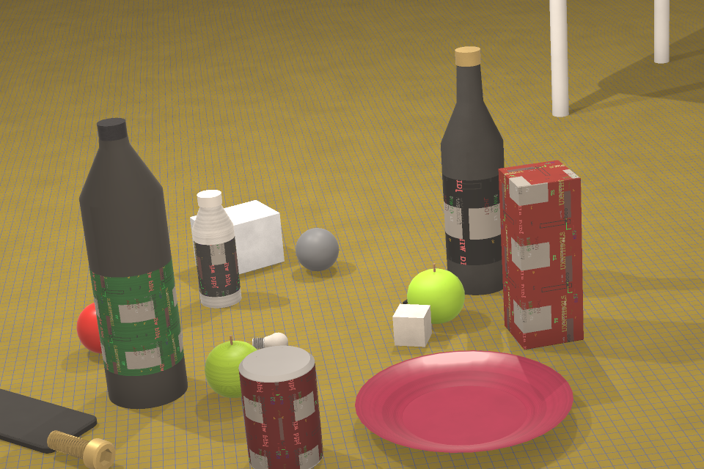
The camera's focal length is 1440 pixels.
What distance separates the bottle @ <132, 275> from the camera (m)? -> About 1.51 meters.
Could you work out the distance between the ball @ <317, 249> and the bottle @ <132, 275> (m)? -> About 0.40 meters.
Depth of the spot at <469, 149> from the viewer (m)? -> About 1.72 meters.
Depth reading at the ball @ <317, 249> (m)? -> About 1.86 meters.
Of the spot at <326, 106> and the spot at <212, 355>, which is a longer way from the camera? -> The spot at <326, 106>.
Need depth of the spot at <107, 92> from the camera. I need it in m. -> About 2.83 meters.
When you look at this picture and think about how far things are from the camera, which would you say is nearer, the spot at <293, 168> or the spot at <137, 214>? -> The spot at <137, 214>.
